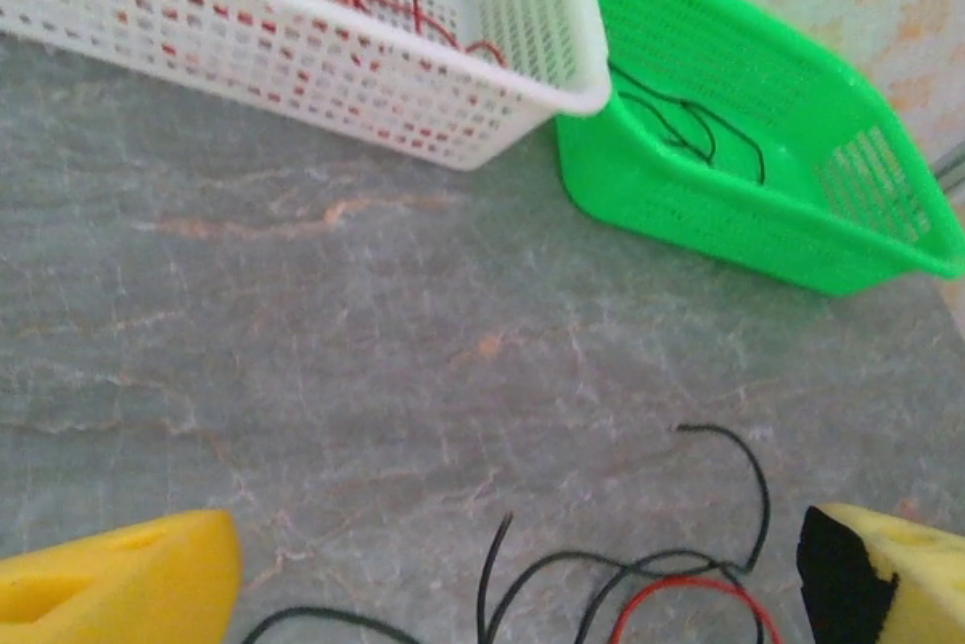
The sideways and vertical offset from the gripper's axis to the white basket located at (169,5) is 6.1 inches to the left and 2.8 inches up.
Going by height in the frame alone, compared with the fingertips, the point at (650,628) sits lower.
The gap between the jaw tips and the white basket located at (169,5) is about 11.6 inches.
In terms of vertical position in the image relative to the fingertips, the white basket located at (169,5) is further up.
